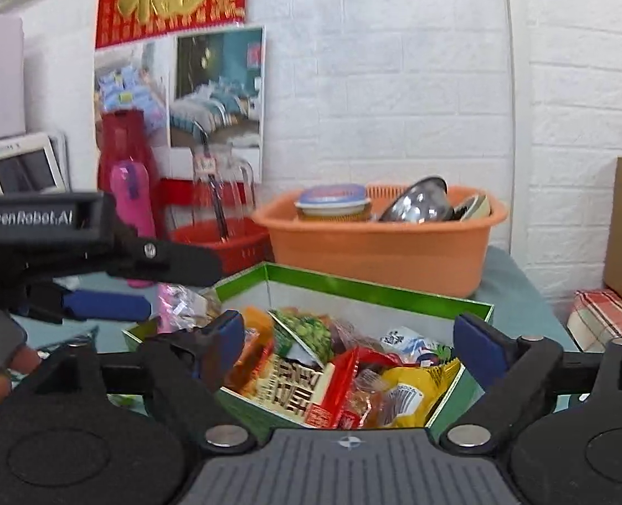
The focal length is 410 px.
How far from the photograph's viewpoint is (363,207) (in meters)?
0.552

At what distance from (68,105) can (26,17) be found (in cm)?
30.7

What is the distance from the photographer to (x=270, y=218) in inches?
21.35

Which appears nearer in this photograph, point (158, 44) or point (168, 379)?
point (168, 379)

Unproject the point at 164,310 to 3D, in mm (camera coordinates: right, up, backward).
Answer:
(-134, -54, -359)

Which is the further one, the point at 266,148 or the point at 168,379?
the point at 266,148

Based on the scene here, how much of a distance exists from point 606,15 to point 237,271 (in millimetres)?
789

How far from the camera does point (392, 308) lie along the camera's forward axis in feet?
1.321

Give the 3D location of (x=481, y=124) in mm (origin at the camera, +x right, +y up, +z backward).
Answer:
(282, 212, -624)

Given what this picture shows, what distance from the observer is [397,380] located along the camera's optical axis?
25.3 centimetres

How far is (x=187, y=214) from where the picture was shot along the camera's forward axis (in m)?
0.769

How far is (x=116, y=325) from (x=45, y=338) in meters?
0.104

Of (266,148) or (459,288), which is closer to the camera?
(459,288)

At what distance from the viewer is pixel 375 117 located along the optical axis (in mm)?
659

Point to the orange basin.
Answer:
(381, 243)

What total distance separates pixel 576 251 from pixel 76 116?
1.065 m

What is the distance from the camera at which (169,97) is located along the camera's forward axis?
2.291ft

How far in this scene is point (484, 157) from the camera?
0.641 m
